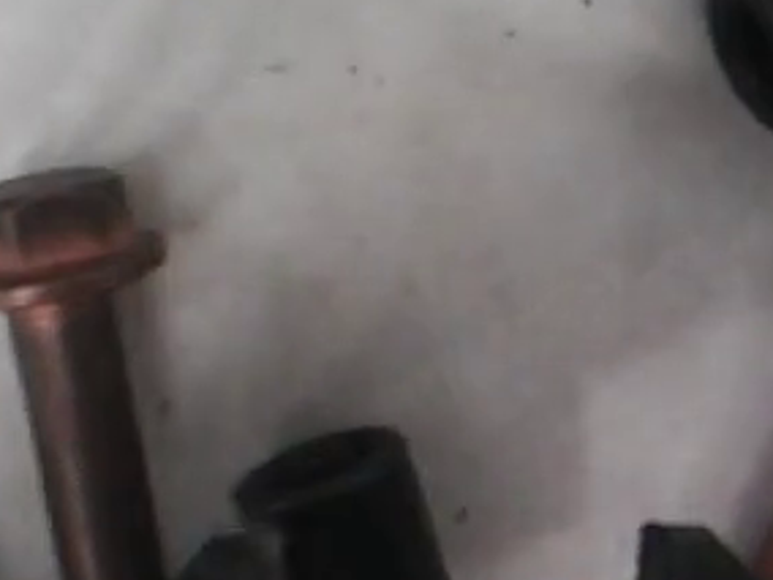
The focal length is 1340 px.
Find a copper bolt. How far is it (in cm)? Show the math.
Position in the image: (53, 243)
Edges: (15, 181), (157, 537)
Size in pixels = √((157 − 15)² + (537 − 181)²) = 383 px
Physical size ≈ 3.6 cm
Distance = focal length × physical size ÷ size in pixels = 1340 × 3.6 ÷ 383 = 12.6 cm
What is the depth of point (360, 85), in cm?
13.3
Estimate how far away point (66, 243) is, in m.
0.116
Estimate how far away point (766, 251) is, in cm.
14.4
